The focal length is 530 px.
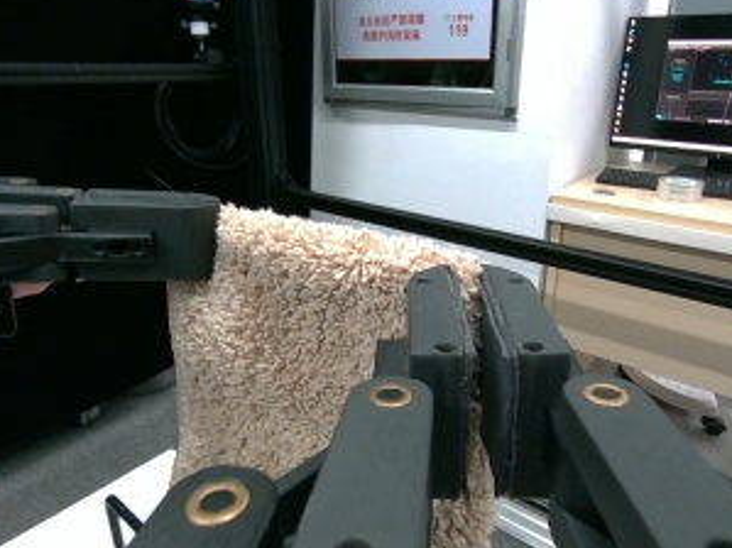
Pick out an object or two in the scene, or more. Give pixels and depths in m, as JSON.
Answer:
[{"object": "towel", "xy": [304, 338], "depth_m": 0.167}]

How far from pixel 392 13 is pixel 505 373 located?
4.971 feet

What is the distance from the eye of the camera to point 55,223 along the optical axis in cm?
16.0

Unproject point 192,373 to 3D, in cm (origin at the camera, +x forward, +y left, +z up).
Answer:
(18.6, 5.8, -3.4)

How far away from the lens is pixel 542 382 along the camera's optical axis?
2.96 inches

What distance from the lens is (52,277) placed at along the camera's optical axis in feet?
0.535

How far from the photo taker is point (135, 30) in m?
1.354

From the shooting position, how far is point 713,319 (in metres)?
1.137

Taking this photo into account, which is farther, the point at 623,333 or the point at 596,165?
the point at 596,165

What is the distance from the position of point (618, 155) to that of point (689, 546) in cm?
177.1

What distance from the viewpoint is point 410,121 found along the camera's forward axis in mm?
1471

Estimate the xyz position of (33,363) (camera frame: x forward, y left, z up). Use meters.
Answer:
(1.528, 0.897, -0.243)

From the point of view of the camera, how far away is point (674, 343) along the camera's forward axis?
121.1cm

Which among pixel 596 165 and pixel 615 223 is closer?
pixel 615 223

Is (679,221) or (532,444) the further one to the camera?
(679,221)

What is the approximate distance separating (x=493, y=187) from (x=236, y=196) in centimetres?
76.5

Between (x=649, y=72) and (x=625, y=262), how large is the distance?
2.672ft

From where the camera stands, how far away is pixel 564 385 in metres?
0.071
